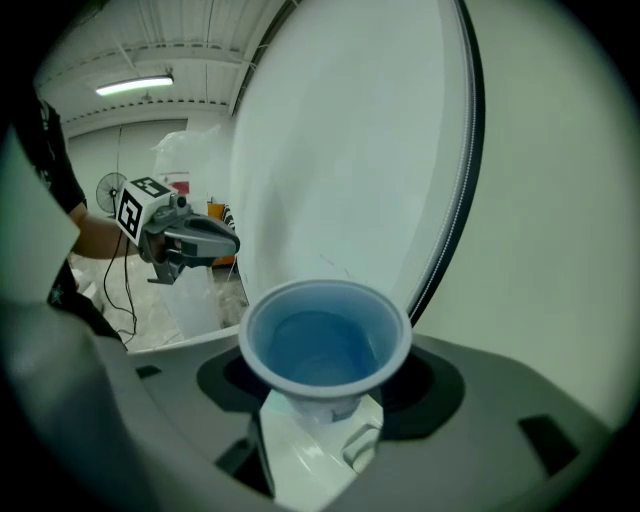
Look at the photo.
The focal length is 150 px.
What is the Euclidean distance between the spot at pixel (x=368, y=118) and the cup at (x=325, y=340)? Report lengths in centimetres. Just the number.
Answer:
26.5
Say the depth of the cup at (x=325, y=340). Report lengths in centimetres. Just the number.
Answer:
10.8
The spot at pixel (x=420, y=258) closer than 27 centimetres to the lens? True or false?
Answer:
True
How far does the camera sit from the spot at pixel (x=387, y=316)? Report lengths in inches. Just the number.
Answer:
3.4
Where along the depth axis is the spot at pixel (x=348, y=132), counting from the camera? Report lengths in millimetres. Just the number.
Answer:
192
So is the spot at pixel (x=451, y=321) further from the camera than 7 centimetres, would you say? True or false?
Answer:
True
